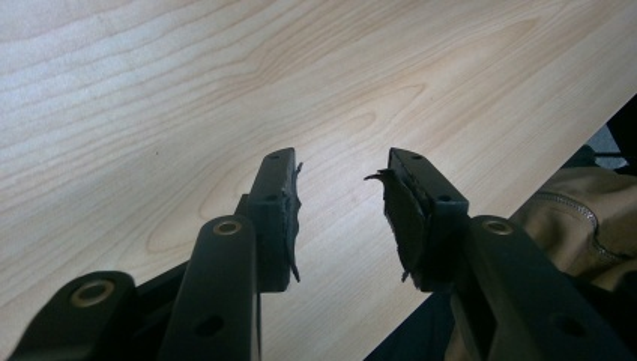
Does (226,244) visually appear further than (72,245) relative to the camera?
No

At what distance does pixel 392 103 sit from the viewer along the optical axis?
0.22 meters

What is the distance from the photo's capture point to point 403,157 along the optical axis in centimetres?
10.3

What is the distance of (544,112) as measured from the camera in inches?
11.11

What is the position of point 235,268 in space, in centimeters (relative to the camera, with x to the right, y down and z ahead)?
(-1.6, 1.7, 6.3)

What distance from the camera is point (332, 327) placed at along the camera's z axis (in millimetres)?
198

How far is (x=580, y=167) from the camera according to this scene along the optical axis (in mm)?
358

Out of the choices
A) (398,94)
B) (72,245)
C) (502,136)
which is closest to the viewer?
(72,245)

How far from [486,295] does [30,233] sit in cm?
18.2

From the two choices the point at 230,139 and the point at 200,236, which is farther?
the point at 230,139

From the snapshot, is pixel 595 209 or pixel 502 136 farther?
pixel 595 209

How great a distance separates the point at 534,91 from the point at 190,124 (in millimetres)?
278

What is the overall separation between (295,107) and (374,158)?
62 mm

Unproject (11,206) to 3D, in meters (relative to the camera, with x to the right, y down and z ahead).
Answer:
(-0.136, 0.012, 0.143)

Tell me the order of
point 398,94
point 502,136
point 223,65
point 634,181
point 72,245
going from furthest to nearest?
1. point 634,181
2. point 502,136
3. point 398,94
4. point 223,65
5. point 72,245

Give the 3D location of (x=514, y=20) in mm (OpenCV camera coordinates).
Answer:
(165, -135, 273)

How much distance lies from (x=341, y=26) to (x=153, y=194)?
152mm

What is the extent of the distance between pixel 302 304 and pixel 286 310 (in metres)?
0.01

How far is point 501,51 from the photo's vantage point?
0.869 feet

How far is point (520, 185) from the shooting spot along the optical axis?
266 mm

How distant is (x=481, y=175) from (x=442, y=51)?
0.10m

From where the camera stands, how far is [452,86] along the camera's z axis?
243 millimetres

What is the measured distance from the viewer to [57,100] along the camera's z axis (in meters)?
0.15
